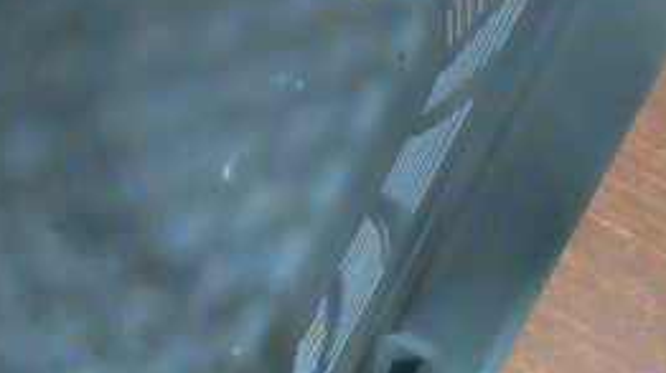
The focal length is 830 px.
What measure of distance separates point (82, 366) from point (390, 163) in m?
0.160

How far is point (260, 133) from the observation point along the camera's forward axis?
1.252 feet

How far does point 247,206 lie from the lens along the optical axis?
0.381 metres

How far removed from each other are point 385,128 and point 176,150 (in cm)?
9.3

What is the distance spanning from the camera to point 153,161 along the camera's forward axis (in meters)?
0.386

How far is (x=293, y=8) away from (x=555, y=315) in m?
0.189

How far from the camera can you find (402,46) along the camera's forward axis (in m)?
0.375

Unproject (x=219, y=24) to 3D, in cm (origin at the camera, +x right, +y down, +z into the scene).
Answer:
(-5.0, -7.4, 38.5)

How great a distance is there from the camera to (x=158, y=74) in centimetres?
38.7

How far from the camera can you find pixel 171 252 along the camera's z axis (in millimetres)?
384

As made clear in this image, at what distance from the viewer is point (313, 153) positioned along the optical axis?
379 millimetres

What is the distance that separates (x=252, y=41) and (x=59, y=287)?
13.7 centimetres

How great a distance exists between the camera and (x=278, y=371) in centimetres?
37.7

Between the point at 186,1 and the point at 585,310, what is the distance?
0.235 metres

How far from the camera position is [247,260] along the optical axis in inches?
14.97

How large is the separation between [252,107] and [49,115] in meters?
0.090

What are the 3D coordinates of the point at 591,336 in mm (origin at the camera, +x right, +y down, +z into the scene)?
(123, 72, 385)

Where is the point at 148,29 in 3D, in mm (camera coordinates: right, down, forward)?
(-81, -72, 389)
